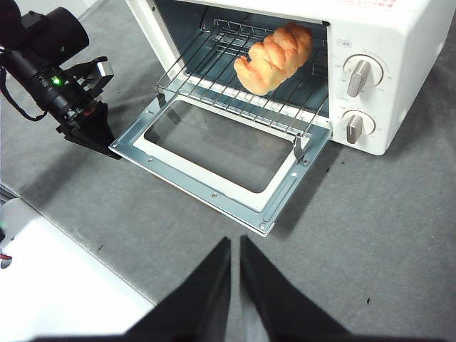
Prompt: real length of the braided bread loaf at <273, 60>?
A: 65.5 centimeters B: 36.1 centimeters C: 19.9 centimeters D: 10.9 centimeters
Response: D

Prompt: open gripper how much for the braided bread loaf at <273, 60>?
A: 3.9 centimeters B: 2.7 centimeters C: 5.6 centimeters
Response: C

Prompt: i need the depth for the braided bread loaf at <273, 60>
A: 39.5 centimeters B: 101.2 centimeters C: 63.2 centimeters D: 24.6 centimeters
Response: A

